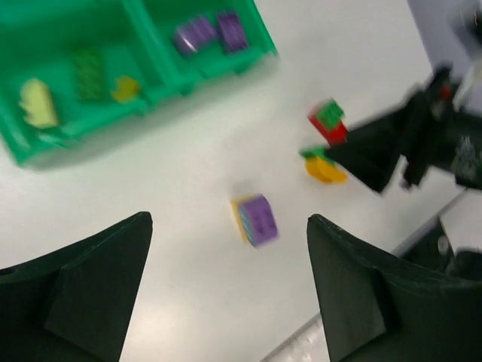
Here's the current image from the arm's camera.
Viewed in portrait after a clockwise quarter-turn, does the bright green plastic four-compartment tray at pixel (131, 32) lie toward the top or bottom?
top
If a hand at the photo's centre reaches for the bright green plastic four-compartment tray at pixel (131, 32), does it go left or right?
left
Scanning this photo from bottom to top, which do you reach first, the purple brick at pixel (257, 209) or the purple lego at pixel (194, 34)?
the purple brick
